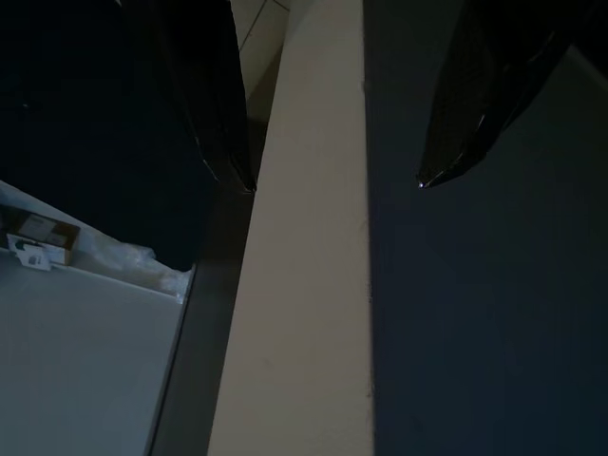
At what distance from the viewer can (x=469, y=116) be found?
81mm

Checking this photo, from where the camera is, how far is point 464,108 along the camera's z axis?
3.29 inches

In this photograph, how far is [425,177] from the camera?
4.31 inches

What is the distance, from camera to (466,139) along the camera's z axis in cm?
8.4

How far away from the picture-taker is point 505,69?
6.9cm

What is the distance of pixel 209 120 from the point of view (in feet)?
0.25

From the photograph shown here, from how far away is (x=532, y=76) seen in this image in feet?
0.22

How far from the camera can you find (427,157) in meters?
0.11
